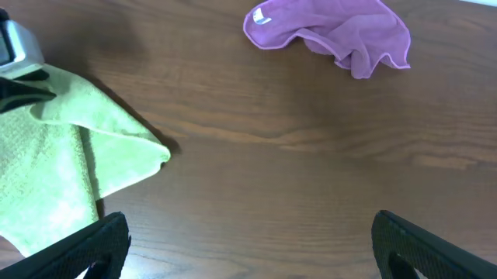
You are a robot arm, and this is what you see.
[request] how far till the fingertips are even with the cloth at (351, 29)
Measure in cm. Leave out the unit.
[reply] 35
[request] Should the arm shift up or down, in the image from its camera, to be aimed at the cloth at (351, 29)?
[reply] up
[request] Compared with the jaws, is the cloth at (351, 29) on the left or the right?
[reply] right
